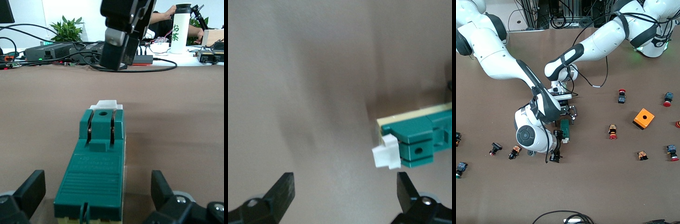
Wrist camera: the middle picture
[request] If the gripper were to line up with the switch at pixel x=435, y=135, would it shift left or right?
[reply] right
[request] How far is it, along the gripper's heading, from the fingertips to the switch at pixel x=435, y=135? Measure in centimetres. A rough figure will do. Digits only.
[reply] 4
